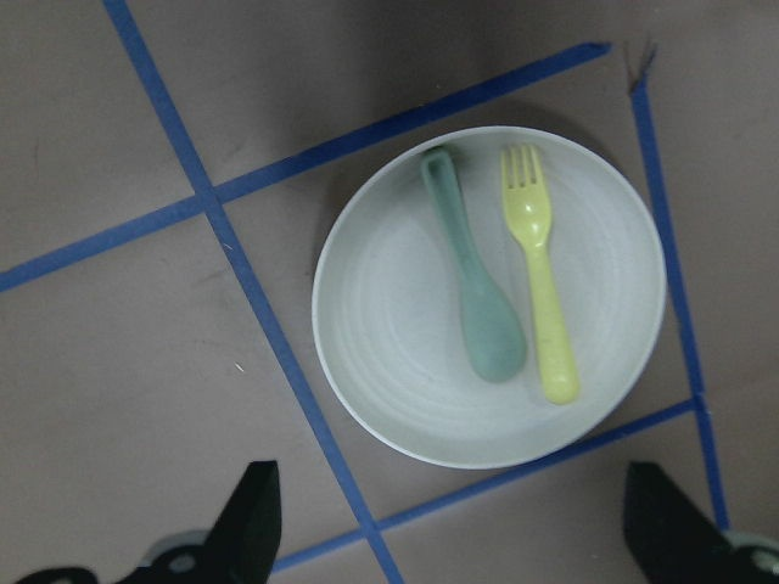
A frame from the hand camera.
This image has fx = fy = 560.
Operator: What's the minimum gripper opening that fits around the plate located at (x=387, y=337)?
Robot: 19.7 cm.
